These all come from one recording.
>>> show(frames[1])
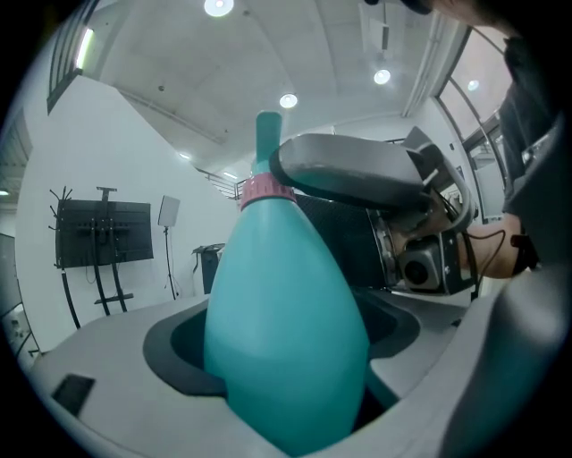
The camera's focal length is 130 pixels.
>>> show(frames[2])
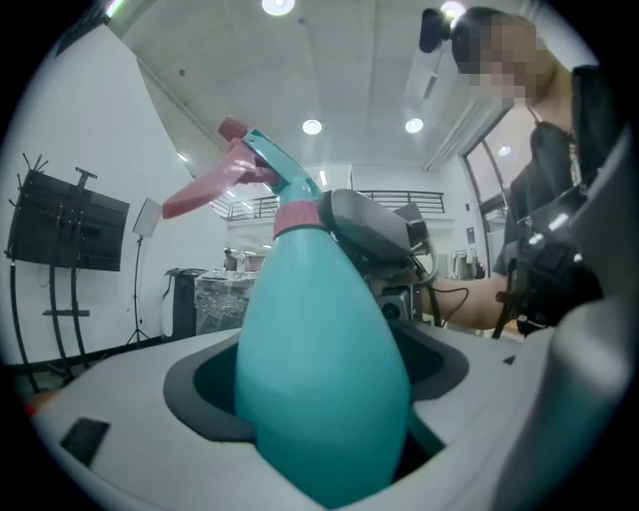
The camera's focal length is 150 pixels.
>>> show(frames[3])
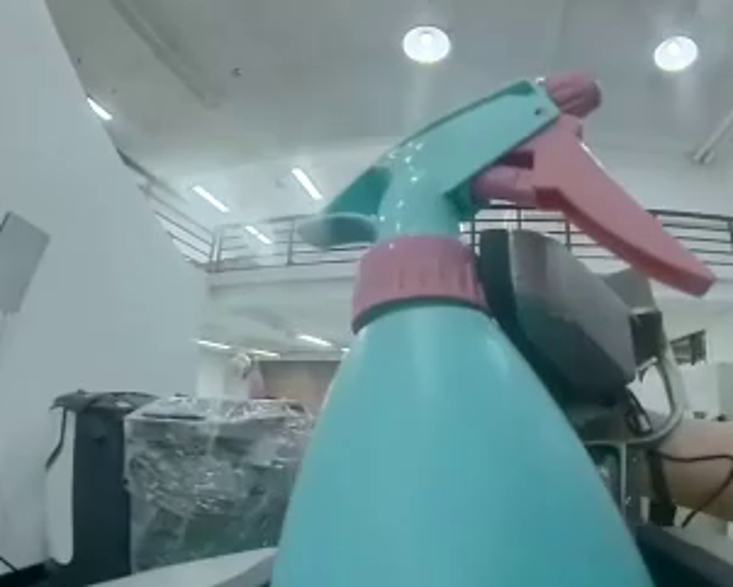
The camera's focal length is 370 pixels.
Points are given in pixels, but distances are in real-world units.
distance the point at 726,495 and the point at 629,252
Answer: Around 233 millimeters.
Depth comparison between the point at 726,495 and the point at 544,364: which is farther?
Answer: The point at 726,495 is deeper.
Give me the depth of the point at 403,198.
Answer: Maybe 110 millimeters.
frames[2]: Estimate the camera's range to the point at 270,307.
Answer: It's about 50 millimeters away.
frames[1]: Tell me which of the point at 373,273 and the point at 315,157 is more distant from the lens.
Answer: The point at 373,273 lies farther out.
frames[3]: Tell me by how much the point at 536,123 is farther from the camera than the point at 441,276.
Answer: It's 42 millimeters farther away.
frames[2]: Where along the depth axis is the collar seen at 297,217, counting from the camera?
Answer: 76 millimeters or so.
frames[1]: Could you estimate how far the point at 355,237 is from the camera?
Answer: It's about 91 millimeters away.
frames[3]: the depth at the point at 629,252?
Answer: Around 89 millimeters.
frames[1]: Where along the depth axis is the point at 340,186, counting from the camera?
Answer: 54 millimeters or so.
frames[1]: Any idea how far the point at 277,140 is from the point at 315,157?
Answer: Around 44 millimeters, point to point.
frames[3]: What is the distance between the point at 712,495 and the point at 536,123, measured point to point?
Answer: My estimate is 263 millimeters.
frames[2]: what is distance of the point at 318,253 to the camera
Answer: 62 millimeters or so.
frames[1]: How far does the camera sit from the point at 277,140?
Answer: Estimated at 80 millimeters.
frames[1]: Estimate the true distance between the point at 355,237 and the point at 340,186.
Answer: Close to 52 millimeters.
